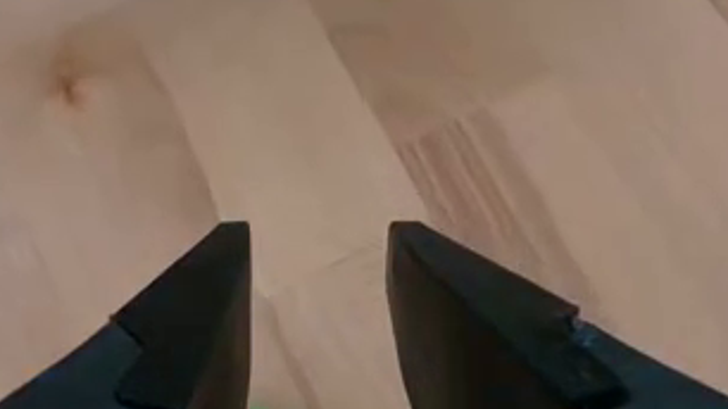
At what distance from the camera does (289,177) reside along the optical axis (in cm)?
19.8

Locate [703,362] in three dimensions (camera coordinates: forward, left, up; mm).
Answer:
(185, -74, -34)

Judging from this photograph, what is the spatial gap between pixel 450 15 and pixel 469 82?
0.021 meters

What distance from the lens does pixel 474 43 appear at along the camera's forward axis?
0.209 m

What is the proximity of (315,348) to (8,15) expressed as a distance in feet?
0.432

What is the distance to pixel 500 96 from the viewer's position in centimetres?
20.5

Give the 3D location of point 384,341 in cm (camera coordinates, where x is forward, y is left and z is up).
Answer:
(18.6, -0.4, -3.2)

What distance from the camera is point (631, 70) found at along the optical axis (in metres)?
0.207

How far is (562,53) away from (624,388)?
15.5 cm

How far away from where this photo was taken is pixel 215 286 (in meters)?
0.082

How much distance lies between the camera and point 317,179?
198mm

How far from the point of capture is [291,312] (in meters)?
0.188

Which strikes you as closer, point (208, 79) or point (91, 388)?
point (91, 388)

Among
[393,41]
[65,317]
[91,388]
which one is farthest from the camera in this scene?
[393,41]

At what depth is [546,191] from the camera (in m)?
0.197

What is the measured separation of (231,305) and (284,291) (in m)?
0.110

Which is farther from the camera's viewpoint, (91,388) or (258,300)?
(258,300)

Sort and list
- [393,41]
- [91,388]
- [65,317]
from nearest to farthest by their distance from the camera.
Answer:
[91,388]
[65,317]
[393,41]

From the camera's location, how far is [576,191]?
0.197 metres

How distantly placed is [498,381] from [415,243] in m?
0.027

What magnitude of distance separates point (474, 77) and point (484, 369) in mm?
136

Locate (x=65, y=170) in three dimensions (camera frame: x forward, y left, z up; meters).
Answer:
(0.198, 0.080, 0.009)

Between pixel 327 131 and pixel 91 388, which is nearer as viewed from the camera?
pixel 91 388
